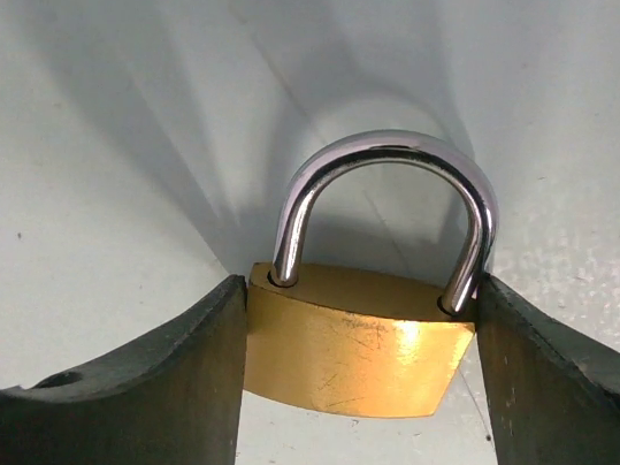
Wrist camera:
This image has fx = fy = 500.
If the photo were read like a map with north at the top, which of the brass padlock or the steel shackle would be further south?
the brass padlock

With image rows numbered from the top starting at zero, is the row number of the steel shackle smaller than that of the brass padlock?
yes

